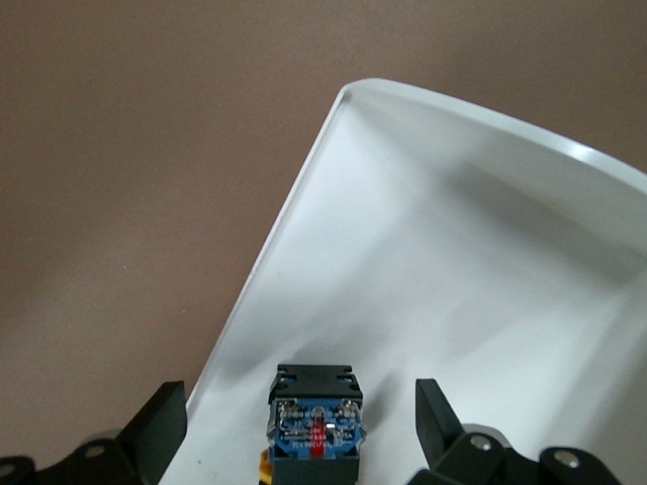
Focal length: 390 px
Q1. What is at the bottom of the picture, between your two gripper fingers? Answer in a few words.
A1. A small electronic part

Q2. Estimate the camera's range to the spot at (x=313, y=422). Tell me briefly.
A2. 14.9 centimetres, roughly.

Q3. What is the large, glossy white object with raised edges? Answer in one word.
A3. Tray

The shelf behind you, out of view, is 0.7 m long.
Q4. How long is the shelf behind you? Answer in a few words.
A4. 0.7 m

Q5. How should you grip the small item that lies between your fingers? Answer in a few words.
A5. Gently, by its outer sides

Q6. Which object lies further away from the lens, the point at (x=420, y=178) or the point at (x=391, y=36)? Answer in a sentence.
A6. The point at (x=391, y=36) lies farther out.

